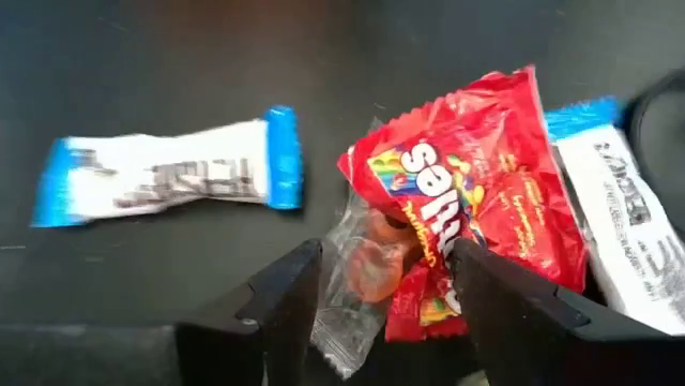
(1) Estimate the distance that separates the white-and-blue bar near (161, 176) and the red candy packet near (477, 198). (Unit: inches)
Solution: 4.0 in
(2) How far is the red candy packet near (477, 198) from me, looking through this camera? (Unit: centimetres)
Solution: 9.8 cm
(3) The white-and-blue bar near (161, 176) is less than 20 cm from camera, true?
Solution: yep
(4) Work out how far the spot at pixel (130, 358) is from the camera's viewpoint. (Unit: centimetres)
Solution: 3.6 cm
